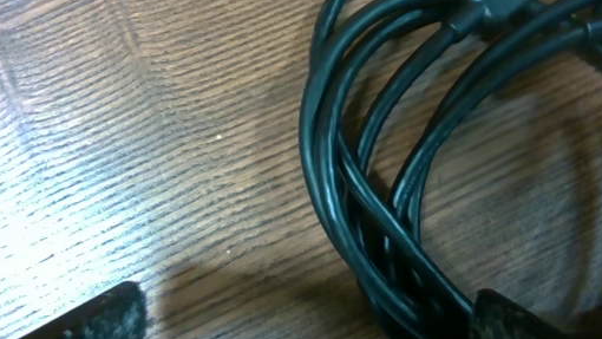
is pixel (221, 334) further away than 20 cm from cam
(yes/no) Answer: no
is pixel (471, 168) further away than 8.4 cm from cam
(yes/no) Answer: yes
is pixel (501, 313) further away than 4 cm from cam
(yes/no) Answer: yes
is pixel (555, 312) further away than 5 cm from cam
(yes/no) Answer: yes
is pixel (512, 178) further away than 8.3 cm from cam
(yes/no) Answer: yes
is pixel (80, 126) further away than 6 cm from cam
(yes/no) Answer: yes
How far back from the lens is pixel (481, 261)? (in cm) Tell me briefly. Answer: Roughly 11.3 cm from the viewpoint.
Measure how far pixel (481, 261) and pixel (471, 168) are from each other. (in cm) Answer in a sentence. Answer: The distance is about 2.8 cm.
